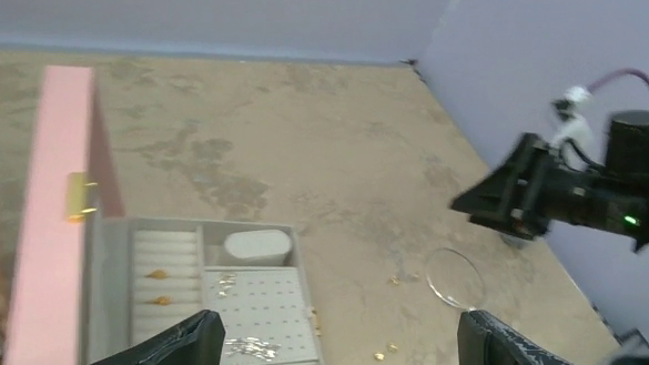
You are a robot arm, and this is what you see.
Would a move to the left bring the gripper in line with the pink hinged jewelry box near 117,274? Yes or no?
yes
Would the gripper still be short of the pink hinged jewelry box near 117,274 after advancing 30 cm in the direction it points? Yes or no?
no
